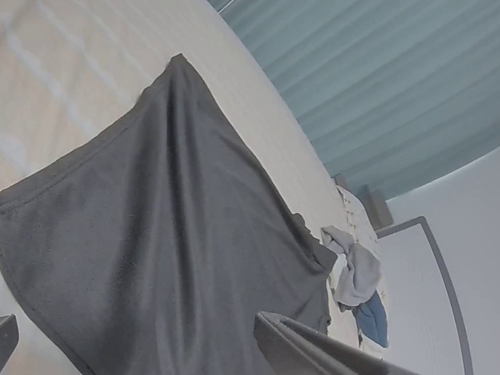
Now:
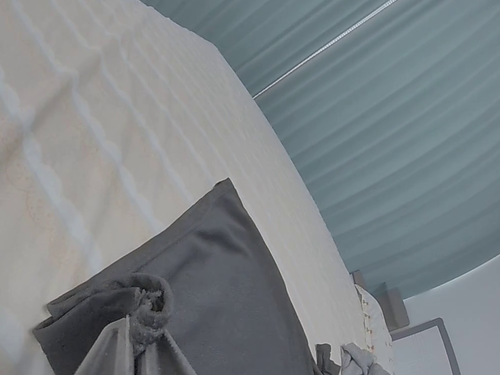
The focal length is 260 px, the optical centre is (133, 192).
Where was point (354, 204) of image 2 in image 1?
[329, 108]
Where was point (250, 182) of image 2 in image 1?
[211, 75]
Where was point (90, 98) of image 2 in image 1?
[53, 7]
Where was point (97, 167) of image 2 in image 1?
[66, 51]
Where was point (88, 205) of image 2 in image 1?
[62, 75]
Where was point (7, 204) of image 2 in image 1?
[3, 73]
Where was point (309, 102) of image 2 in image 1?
[276, 11]
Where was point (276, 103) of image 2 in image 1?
[243, 14]
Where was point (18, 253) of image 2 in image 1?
[16, 102]
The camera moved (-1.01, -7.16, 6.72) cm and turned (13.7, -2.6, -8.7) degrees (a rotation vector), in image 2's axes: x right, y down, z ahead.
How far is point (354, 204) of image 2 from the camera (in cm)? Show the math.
In image 1: (329, 108)
Lens distortion: too large to triangulate
Depth: about 123.6 cm
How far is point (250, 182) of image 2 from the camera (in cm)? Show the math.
In image 1: (211, 75)
Lens distortion: too large to triangulate
Depth: about 46.7 cm
